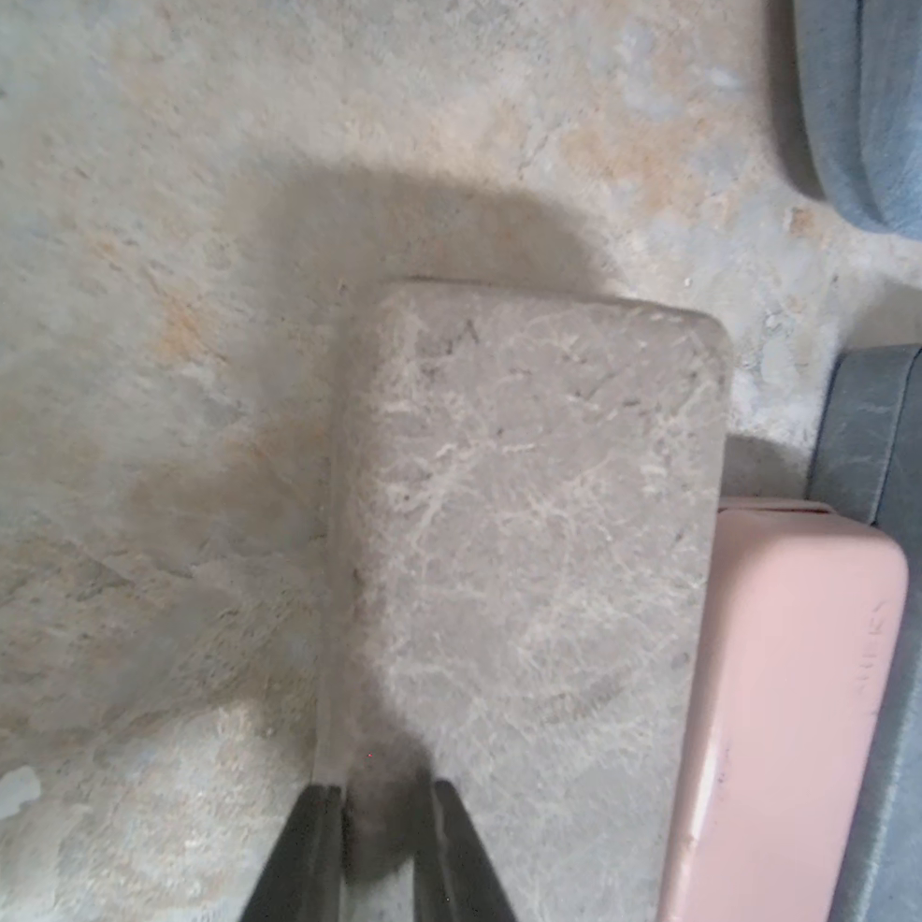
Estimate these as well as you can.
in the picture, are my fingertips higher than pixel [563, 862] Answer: yes
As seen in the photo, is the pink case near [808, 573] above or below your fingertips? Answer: above
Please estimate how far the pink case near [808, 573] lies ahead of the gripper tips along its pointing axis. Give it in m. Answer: 0.036 m
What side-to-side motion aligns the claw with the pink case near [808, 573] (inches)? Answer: 3.3 in right
